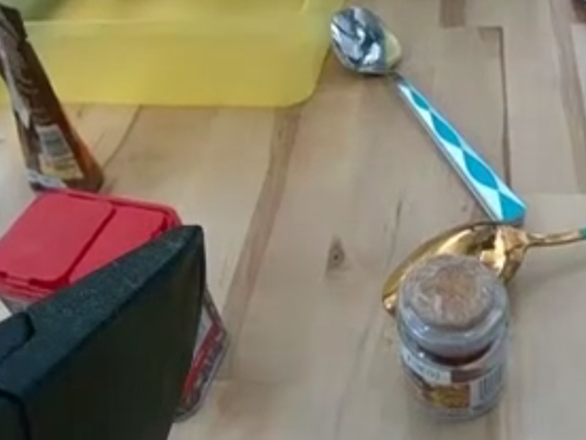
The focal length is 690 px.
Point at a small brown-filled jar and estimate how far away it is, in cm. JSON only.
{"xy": [453, 296], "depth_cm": 24.4}
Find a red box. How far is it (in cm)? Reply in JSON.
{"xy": [75, 230], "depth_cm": 25.0}
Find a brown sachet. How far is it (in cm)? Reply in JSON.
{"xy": [60, 164], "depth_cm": 35.7}
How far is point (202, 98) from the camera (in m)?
0.430
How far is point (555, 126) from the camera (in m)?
0.382
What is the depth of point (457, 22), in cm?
47.4
